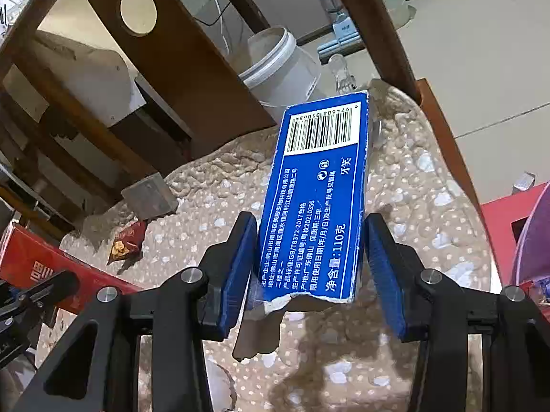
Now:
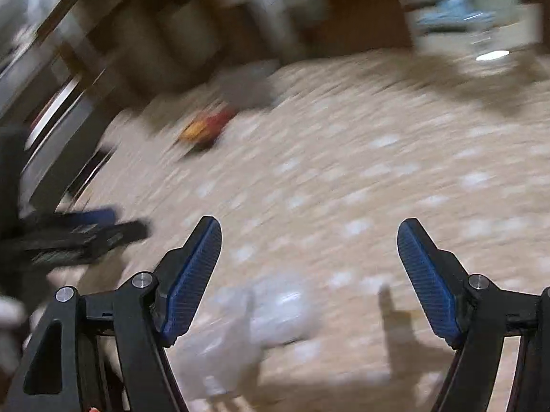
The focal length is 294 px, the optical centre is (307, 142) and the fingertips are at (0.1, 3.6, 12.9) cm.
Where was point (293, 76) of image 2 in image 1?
[178, 181]
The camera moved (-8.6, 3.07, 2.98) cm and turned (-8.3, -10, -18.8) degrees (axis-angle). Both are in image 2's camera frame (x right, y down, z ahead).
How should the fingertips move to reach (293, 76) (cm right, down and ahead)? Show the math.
In image 1: (178, 181)
Lens distortion: too large to triangulate
Estimated depth: about 36.5 cm
Right of the camera = (x - centre x) * depth / focal length = (293 - 307) * 36.5 / 294 = -1.7 cm
Down from the camera = (y - centre y) * depth / focal length = (76 - 142) * 36.5 / 294 = -8.2 cm
From the fingertips = (right, down, depth) - fingertips = (-1.7, -8.2, 36.5) - (0.1, 3.6, 12.9) = (-1.8, -11.8, 23.6) cm
Between the fingers? no
